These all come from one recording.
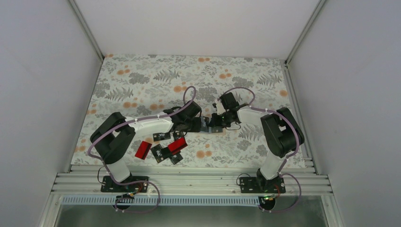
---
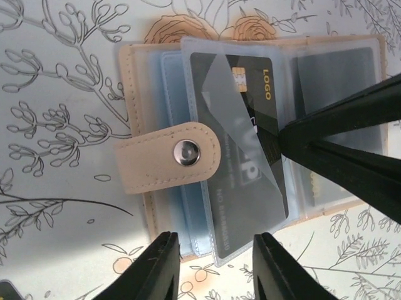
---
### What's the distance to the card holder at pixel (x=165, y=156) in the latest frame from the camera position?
about 10.2 cm

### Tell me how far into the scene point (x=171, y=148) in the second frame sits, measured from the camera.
about 10.1 cm

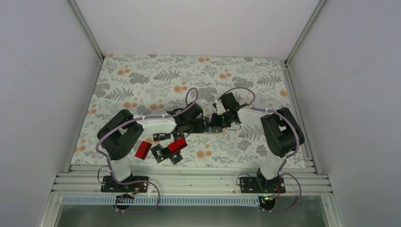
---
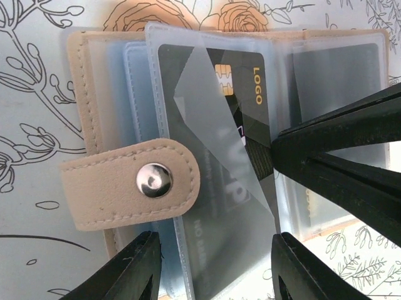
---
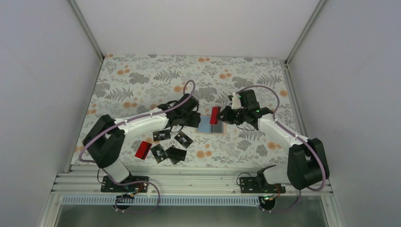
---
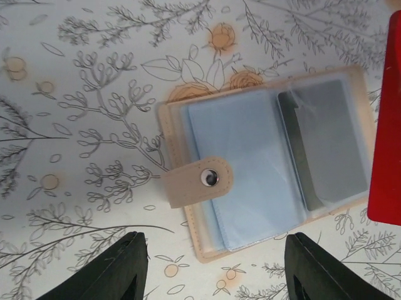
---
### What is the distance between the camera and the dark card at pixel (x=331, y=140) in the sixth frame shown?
about 19.0 cm

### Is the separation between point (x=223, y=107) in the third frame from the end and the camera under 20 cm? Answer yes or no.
yes

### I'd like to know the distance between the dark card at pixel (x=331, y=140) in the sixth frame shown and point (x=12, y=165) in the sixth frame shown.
about 20.2 cm

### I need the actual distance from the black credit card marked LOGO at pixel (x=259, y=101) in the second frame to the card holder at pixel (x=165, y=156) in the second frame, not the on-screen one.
about 5.8 cm

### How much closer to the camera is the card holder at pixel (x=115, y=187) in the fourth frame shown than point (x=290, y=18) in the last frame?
12.4 cm

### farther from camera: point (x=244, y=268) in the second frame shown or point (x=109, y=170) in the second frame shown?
point (x=244, y=268) in the second frame shown

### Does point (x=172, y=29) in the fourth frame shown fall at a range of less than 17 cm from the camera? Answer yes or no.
yes

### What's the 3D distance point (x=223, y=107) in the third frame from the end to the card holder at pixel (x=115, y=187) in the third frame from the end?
about 4.7 cm

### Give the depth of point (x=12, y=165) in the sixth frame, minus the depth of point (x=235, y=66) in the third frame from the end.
5.3 cm

